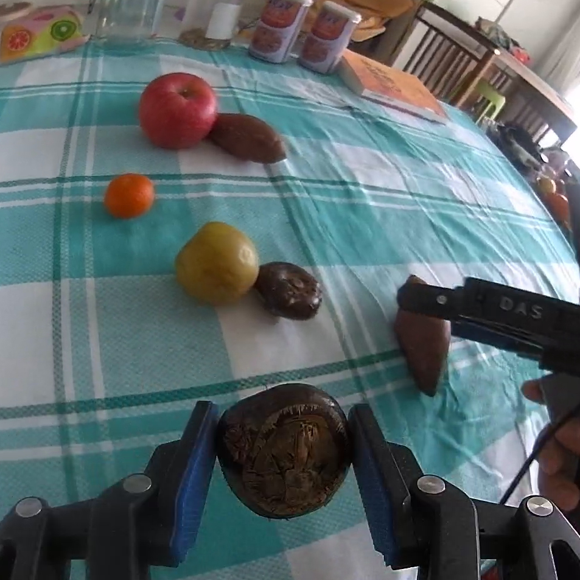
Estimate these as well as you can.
Printing this photo line by line beginning at the top, would the dark wrinkled fruit at (283,441) start printing earlier than the yellow round fruit at (216,266)?
No

If I want to set a napkin beside the dark wrinkled fruit at (283,441) on the side facing the red apple at (179,103), which side of the dark wrinkled fruit at (283,441) is that in the image, right or left?
Left

Which way, left or right, would the red apple at (179,103) travel in the picture if someone kicked it straight at the dark wrinkled fruit at (283,441)?
Right

To get the red apple at (179,103) sharp after focusing on the dark wrinkled fruit at (283,441), would the focus have to move closer in?
No

